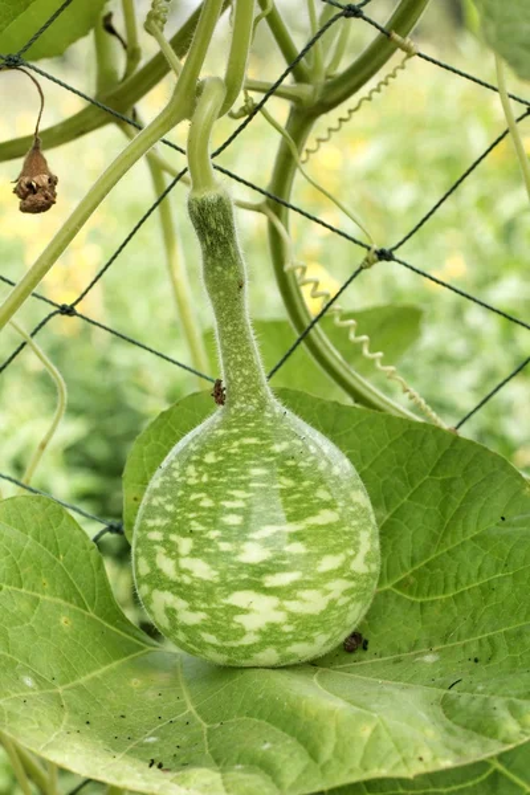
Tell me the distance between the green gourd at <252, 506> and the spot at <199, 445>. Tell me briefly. roughly 0.033 m
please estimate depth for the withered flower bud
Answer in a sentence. It's roughly 0.543 m from the lens.
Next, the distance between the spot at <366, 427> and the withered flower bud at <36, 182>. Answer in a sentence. I'd say 0.162 m.
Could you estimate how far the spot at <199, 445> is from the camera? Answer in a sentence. The depth is 0.536 m.
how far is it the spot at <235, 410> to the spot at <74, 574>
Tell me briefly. Estimated: 0.090 m.
